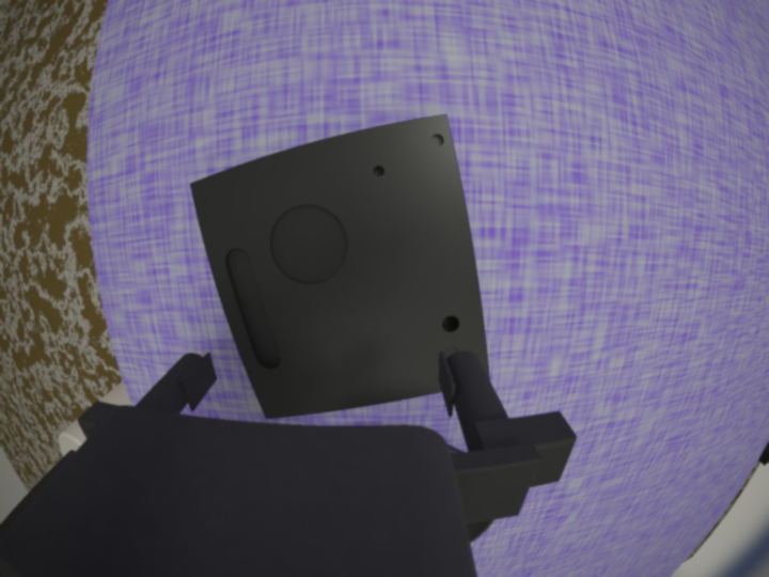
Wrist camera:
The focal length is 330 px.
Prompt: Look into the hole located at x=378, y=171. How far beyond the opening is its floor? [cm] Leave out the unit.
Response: 0.7

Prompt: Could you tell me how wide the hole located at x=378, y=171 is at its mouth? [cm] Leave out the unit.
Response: 0.6

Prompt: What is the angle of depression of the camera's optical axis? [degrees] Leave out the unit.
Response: 75

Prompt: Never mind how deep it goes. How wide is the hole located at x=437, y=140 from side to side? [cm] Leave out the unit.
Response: 0.7

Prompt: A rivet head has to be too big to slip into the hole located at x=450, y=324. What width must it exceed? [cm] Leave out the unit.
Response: 1.1

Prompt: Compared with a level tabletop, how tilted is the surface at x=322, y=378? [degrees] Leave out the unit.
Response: 0

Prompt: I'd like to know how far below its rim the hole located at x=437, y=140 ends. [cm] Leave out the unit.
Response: 0.3

